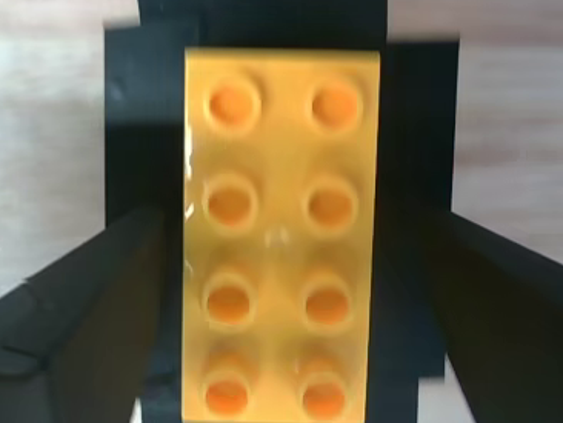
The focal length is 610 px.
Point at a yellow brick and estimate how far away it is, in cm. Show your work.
Position in the image: (280, 123)
Opposite edges: (185, 237), (371, 242)
Size in pixels = √((371 - 185)² + (242 - 237)²) = 186 px
Actual size ≈ 3.1 cm
Distance from the camera = focal length × actual size / size in pixels = 610 × 3.1 / 186 = 10.2 cm
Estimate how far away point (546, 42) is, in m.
0.126
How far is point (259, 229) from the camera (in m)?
0.102
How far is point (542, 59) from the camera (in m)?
0.126
